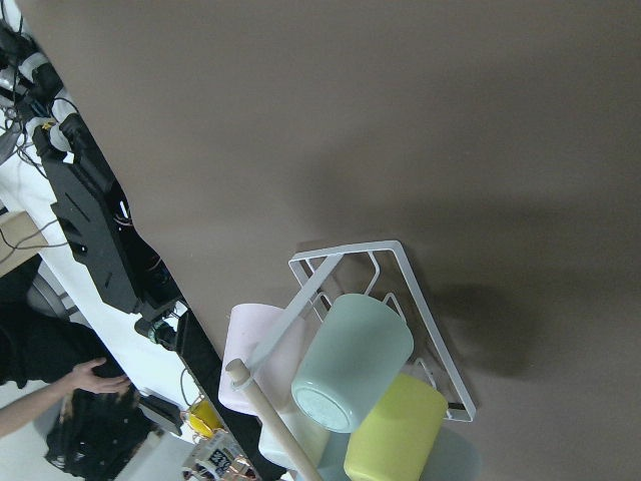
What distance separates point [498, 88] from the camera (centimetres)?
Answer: ~30.9 cm
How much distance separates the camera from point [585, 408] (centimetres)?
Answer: ~42.2 cm
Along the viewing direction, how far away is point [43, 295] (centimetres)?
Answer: ~146.0 cm
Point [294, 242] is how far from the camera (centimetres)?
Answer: ~49.4 cm
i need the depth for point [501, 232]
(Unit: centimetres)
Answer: ~36.6 cm
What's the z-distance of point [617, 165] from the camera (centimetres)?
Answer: ~29.8 cm
